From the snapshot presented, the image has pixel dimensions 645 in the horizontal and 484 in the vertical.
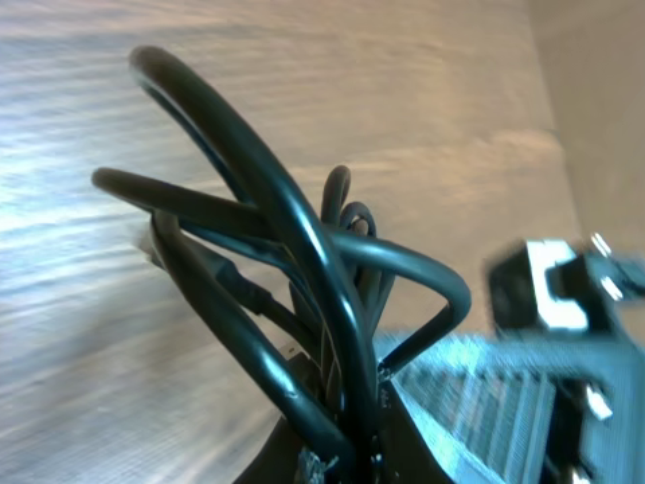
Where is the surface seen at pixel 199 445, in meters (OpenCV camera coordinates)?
(-0.079, 0.131, 0.286)

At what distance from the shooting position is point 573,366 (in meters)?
0.112

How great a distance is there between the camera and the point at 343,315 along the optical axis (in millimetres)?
71

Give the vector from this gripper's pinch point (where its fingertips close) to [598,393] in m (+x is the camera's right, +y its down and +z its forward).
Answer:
(0.066, 0.006, 0.014)

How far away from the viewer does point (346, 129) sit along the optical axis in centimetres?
40.8

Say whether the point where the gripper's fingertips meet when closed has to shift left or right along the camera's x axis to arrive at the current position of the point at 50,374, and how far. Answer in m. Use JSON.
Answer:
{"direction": "left", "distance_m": 0.151}

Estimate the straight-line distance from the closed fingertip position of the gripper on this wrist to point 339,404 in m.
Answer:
0.016

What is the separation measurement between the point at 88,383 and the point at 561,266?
0.253 metres

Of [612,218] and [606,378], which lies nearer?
[606,378]

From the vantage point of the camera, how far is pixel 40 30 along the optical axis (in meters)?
0.263

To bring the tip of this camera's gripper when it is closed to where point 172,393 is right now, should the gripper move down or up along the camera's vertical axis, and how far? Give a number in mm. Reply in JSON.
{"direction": "down", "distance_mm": 61}

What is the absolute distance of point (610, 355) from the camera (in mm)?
111

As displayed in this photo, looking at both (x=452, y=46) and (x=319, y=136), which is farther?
(x=452, y=46)

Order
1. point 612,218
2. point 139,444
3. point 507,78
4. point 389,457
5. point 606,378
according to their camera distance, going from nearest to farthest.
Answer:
1. point 389,457
2. point 606,378
3. point 139,444
4. point 507,78
5. point 612,218

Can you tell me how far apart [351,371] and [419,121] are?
45.1 cm

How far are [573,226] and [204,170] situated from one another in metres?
0.661

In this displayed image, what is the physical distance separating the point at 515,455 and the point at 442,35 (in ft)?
1.788

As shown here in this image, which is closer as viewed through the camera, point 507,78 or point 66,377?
point 66,377

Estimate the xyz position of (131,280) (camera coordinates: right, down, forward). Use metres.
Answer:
(-0.116, 0.023, 0.275)

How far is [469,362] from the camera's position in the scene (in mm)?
115

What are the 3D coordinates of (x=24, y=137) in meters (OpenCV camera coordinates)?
(-0.162, -0.057, 0.251)

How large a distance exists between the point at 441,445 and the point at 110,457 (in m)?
0.222

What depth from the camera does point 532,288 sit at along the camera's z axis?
0.185 metres

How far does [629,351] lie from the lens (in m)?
0.110

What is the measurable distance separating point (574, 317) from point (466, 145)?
0.409 m

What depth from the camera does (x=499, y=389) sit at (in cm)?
11.2

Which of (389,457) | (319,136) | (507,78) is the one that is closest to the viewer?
(389,457)
